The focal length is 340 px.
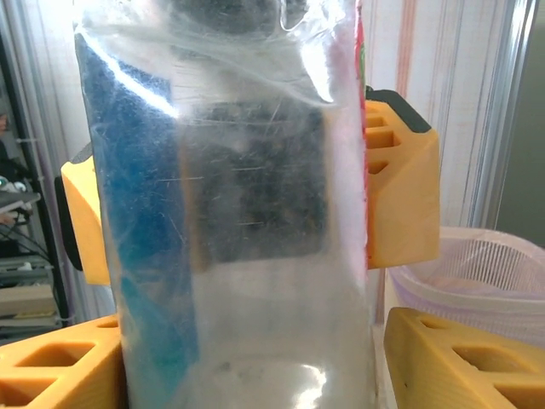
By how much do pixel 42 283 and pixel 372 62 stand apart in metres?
1.099

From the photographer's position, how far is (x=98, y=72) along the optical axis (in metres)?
0.057

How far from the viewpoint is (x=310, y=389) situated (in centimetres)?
6.0

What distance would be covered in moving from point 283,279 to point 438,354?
0.117ft

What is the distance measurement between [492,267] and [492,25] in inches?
20.32

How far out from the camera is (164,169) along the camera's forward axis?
5.7 centimetres

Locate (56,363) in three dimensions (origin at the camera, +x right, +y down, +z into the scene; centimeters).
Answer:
(-4.6, 3.5, 7.2)

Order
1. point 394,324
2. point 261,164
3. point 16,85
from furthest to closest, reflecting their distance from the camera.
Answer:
point 16,85 → point 394,324 → point 261,164

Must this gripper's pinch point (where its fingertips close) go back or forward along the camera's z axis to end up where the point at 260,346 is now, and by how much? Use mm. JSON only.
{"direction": "back", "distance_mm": 34}

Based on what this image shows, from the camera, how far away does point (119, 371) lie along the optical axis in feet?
0.233

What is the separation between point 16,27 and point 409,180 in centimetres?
79.5

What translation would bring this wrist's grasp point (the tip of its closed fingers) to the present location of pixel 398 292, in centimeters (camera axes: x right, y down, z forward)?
(19.2, 10.2, 41.1)

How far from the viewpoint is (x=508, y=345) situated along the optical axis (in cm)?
6.9

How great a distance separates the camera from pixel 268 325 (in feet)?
0.195

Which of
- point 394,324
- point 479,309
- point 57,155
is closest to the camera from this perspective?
point 394,324

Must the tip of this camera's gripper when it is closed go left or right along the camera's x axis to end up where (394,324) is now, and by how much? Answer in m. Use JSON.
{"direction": "right", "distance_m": 0.032}

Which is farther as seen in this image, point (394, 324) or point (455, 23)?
point (455, 23)

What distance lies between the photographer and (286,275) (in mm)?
59

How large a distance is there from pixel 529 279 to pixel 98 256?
665 mm

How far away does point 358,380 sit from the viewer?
62 millimetres

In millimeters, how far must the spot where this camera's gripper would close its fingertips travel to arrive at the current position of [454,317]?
427

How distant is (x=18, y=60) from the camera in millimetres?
622

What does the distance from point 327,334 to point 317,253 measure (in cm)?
1.5

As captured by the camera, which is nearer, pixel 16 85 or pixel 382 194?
pixel 382 194

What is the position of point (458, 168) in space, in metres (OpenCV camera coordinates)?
(0.457, -0.083, 0.809)

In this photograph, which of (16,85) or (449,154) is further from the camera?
(449,154)

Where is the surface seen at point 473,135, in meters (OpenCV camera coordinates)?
(0.480, -0.158, 0.789)
